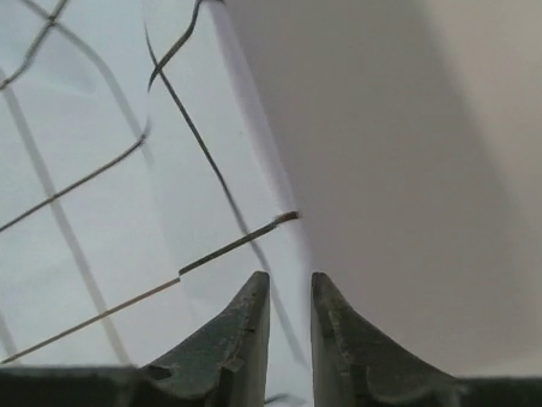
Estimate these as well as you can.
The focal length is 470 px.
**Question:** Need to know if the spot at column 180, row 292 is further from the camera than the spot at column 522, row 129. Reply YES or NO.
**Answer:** YES

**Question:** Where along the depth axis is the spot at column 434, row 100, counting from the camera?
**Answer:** ~0.238 m

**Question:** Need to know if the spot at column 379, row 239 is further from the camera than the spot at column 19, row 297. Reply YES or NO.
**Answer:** NO

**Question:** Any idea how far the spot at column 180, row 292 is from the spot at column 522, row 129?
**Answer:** ~0.210 m

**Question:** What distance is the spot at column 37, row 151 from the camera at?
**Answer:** ~0.315 m

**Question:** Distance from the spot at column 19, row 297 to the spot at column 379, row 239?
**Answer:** ~0.248 m

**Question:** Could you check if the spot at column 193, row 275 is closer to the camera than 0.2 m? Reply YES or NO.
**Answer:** NO

